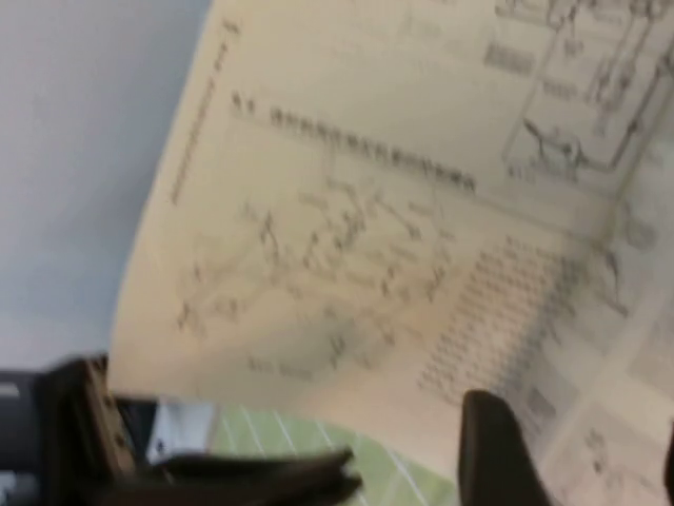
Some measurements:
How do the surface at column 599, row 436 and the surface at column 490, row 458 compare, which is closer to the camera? the surface at column 490, row 458
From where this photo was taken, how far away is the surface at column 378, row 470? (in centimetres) 37.0cm
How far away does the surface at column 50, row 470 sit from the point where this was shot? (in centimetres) 21.3cm
